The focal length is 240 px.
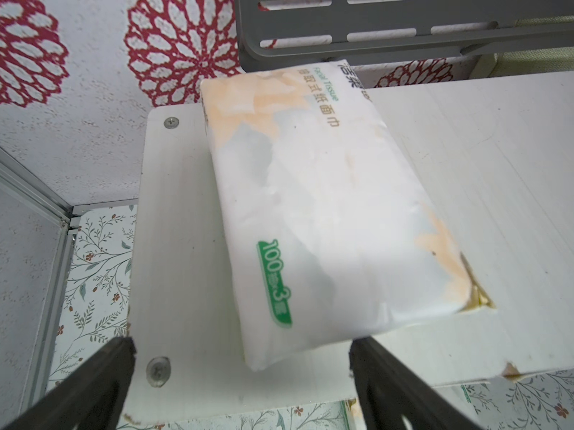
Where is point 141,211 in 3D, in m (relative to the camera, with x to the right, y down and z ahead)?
(-0.096, -0.002, 0.145)

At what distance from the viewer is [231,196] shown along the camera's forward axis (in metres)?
0.10

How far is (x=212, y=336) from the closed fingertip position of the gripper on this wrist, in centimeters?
3.4

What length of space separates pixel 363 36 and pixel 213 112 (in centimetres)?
21.2

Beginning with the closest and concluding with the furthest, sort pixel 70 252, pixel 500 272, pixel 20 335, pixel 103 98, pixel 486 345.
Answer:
pixel 486 345, pixel 500 272, pixel 103 98, pixel 20 335, pixel 70 252

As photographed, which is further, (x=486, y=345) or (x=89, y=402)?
(x=486, y=345)

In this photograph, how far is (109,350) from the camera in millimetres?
72

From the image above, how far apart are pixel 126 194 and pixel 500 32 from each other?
633mm

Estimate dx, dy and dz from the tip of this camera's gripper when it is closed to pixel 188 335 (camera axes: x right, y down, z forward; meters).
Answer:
(-0.035, 0.008, 0.023)

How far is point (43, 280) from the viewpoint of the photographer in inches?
16.75

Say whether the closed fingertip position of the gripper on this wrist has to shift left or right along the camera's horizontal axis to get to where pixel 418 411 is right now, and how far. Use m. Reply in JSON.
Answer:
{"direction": "right", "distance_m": 0.049}

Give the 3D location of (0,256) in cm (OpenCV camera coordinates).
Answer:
(-50.1, 6.9, 34.5)

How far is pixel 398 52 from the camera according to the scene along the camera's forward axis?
263 mm

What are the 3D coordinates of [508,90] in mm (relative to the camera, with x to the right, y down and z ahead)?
(177, -95, 229)

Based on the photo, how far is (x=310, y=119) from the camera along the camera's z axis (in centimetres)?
12.0

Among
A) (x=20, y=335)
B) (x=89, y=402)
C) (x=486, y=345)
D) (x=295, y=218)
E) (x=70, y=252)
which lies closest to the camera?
(x=89, y=402)

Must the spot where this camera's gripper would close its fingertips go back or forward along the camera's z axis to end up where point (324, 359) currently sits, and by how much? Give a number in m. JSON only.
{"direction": "forward", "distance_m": 0.029}

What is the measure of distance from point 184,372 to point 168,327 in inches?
0.85

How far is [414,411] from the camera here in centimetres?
7.0

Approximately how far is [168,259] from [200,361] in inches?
2.15

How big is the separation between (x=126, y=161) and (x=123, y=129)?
7.7 centimetres

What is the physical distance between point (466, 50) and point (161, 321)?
36.0cm

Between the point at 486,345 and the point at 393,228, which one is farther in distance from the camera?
the point at 486,345

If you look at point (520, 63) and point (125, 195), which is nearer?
point (520, 63)

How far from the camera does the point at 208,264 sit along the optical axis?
13.5 centimetres

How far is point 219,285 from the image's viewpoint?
0.13 m

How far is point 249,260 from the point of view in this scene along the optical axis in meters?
0.09
